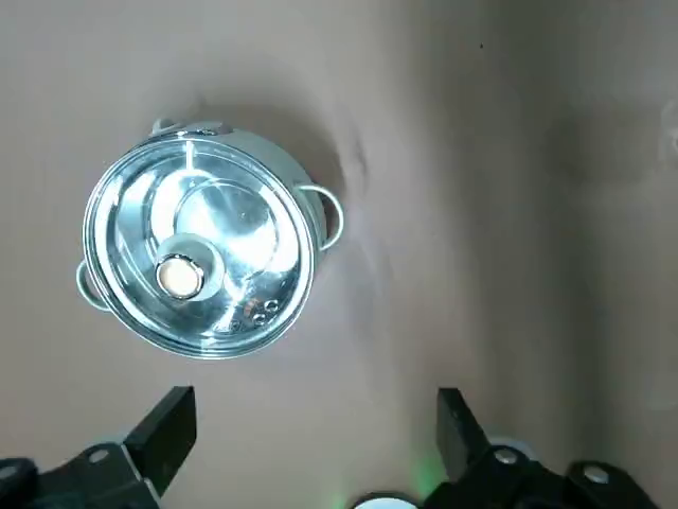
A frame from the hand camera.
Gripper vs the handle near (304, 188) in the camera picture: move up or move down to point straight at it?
That's a move up.
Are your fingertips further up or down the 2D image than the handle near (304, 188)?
The fingertips are further down in the 2D image.
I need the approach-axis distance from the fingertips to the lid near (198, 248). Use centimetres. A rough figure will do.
That'd be 25 cm.
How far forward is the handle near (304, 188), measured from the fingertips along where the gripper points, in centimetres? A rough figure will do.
That'd be 31 cm.
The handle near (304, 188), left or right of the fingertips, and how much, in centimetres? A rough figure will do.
It comes to 4 cm to the left.
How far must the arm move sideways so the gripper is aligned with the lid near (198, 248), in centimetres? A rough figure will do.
Roughly 13 cm to the left for the lid near (198, 248).
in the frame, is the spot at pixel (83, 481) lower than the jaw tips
Yes.
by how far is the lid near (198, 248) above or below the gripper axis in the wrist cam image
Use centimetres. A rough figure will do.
Moving 3 cm up aligns it.
